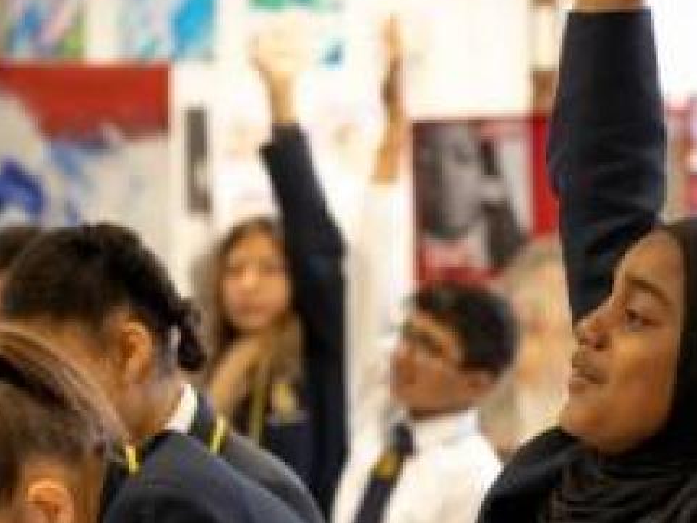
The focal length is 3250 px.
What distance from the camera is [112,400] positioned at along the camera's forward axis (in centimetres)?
450

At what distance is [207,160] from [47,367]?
7.19 m

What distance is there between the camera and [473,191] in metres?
8.71

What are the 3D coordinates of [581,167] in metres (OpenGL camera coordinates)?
(0.27, 0.11, -3.73)

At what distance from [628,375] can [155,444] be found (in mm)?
803

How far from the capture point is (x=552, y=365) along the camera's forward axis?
8.41 m

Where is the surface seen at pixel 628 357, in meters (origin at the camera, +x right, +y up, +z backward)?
(0.29, -0.10, -3.37)

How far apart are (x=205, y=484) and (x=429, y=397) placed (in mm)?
3396

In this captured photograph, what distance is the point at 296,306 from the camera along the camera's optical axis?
7.77 metres

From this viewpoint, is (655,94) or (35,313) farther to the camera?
(35,313)

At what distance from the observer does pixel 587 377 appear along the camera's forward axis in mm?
3408

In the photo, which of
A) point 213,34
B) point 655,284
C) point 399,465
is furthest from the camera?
point 213,34

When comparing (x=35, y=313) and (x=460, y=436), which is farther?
(x=460, y=436)

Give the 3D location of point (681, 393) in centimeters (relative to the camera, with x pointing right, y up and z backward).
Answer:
(34, -14, -335)

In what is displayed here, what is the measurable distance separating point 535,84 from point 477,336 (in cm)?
172

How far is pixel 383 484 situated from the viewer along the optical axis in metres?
7.20

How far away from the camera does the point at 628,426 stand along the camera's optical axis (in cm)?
338

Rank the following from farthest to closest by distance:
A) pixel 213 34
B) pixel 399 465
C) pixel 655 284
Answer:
pixel 213 34, pixel 399 465, pixel 655 284

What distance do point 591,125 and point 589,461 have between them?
16.9 inches

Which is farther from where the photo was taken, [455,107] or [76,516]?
[455,107]

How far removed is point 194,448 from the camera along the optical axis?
156 inches

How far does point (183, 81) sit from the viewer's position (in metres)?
11.1

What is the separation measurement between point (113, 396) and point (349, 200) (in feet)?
22.5
